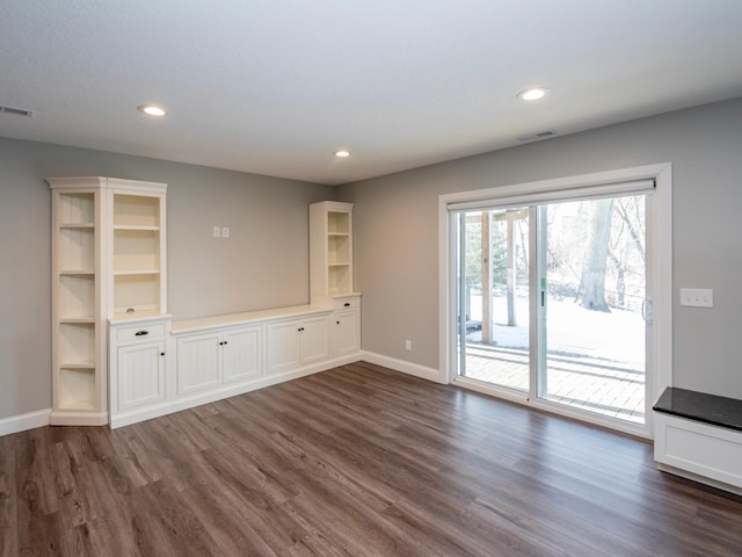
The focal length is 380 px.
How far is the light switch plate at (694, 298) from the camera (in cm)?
273.2
